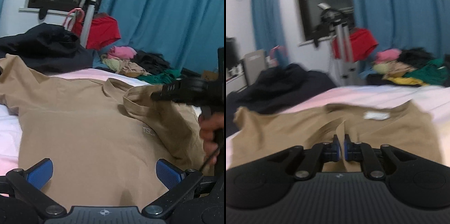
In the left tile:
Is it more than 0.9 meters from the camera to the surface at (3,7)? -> Yes.
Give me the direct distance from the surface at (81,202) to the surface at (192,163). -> Between the surface at (81,202) and the surface at (192,163), the distance is 0.205 meters.
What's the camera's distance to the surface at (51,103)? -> The scene depth at the surface at (51,103) is 0.329 meters.
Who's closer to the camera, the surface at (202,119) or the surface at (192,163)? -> Out of the surface at (202,119) and the surface at (192,163), closest to the camera is the surface at (202,119).
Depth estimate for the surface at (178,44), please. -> The camera is separated from the surface at (178,44) by 1.589 meters.
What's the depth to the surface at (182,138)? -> In camera coordinates, the surface at (182,138) has a depth of 0.298 meters.
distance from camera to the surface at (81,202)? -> The estimated depth of the surface at (81,202) from the camera is 0.171 meters.
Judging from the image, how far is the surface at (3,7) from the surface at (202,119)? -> Between the surface at (3,7) and the surface at (202,119), the distance is 1.894 meters.
